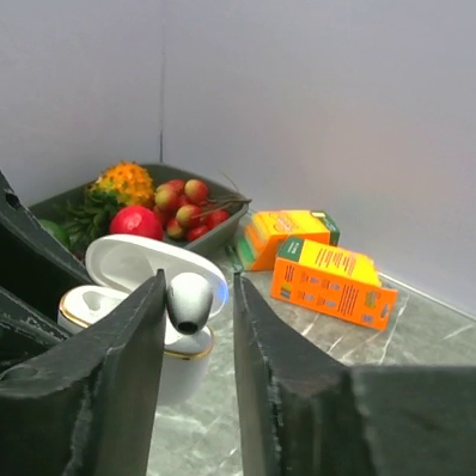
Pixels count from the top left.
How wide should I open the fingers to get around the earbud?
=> 1.3 centimeters or so.
